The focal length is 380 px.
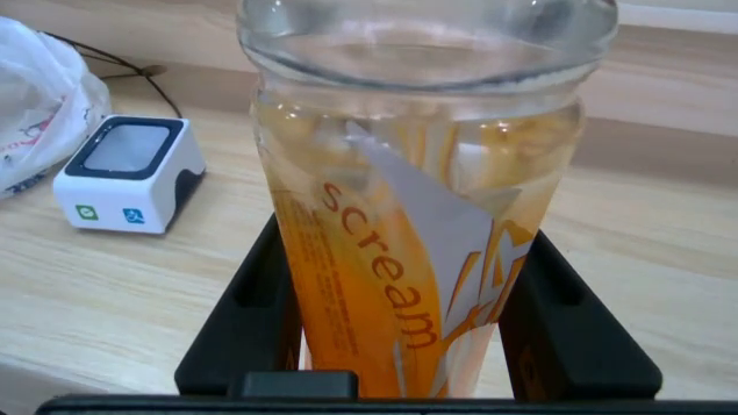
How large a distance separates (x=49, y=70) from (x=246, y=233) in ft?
1.232

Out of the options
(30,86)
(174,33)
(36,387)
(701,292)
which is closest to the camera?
(36,387)

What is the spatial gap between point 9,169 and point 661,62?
0.745m

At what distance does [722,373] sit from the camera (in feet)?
0.917

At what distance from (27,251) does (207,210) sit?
0.163 meters

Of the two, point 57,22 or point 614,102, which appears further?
point 57,22

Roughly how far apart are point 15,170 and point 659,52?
2.410ft

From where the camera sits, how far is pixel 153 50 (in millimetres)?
647

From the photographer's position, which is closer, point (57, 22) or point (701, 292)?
point (701, 292)

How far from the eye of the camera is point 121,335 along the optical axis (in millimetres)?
294

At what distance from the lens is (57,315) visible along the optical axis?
11.99 inches

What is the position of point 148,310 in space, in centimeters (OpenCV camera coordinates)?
(-18.2, 8.6, 30.9)

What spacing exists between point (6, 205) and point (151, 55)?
374 mm

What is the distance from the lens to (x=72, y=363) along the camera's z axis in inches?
10.95

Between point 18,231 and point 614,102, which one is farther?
point 614,102

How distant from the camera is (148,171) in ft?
1.114

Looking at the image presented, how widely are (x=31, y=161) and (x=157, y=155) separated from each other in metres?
0.165

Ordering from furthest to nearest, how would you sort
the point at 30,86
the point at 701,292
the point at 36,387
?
the point at 30,86, the point at 701,292, the point at 36,387

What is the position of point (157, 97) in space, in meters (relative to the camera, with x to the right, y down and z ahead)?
(-0.320, -0.167, 0.565)

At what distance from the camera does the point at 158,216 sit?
34.6 cm

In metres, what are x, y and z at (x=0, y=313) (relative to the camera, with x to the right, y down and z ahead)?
(-0.301, 0.087, 0.306)

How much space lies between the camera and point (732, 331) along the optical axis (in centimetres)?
30.4

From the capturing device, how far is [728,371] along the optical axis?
11.06 inches
